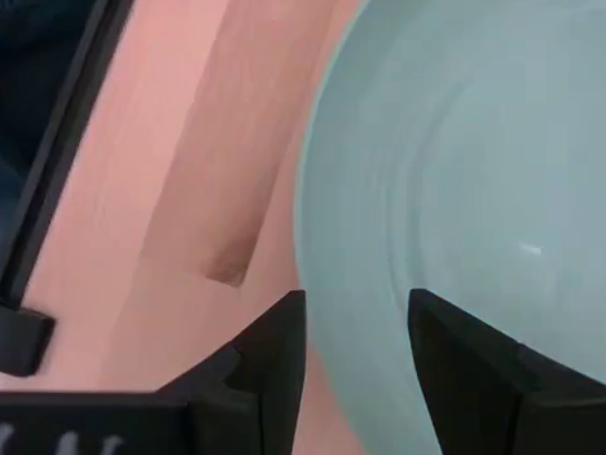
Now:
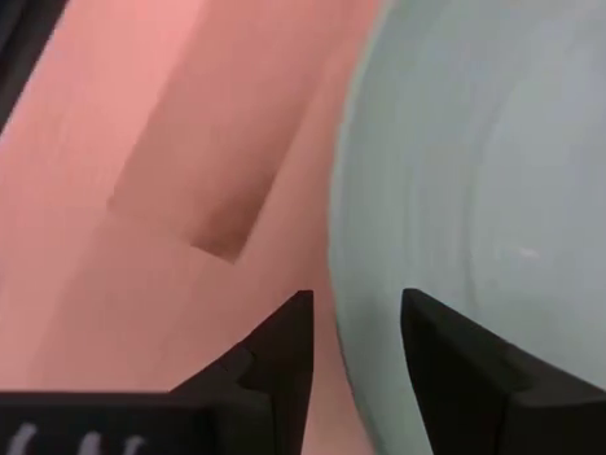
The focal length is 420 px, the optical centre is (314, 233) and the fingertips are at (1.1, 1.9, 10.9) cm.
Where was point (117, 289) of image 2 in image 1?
[152, 319]
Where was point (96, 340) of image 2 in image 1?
[141, 361]
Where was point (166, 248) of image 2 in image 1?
[186, 281]
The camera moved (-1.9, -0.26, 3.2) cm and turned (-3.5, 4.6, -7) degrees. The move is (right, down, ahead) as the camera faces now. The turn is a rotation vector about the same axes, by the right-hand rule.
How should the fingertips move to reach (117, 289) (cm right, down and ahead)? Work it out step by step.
In image 1: (152, 319)
Lens distortion: small
With the camera's turn undone = (152, 319) rotated by (3.5, -4.6, 7) degrees = (106, 272)
Parallax in y = 272 - 289 = -17 px
Pixels from centre = 272 - 233 = 39 px
Depth = (focal length * move down - pixels from centre * move ahead) / parallax = (420 * (-0.26) - 39 * 3.2) / (-17) = (-109.2 - 124.8) / (-17) = -234 / (-17) = 13.8 cm
Right of the camera = (x - centre x) * depth / focal length = (117 - 314) * 13.8 / 420 = -6.5 cm
Down from the camera = (y - centre y) * depth / focal length = (289 - 233) * 13.8 / 420 = 1.8 cm
From the fingertips = (right, down, depth) - fingertips = (-6.5, 1.8, 13.8) - (1.1, 1.9, 10.9) = (-7.6, -0.1, 2.9) cm
Between the fingers? no
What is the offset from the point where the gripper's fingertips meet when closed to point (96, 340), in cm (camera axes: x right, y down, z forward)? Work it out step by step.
In image 1: (141, 361)
Lens distortion: small
With the camera's turn undone = (141, 361) rotated by (3.5, -4.6, 7) degrees = (90, 313)
Parallax in y = 313 - 340 = -27 px
Pixels from centre = 313 - 233 = 80 px
Depth = (focal length * move down - pixels from centre * move ahead) / parallax = (420 * (-0.26) - 80 * 3.2) / (-27) = (-109.2 - 256) / (-27) = -365.2 / (-27) = 13.5 cm
Right of the camera = (x - centre x) * depth / focal length = (96 - 314) * 13.5 / 420 = -7.0 cm
Down from the camera = (y - centre y) * depth / focal length = (340 - 233) * 13.5 / 420 = 3.4 cm
From the fingertips = (right, down, depth) - fingertips = (-7.0, 3.4, 13.5) - (1.1, 1.9, 10.9) = (-8.1, 1.5, 2.6) cm
Between the fingers? no
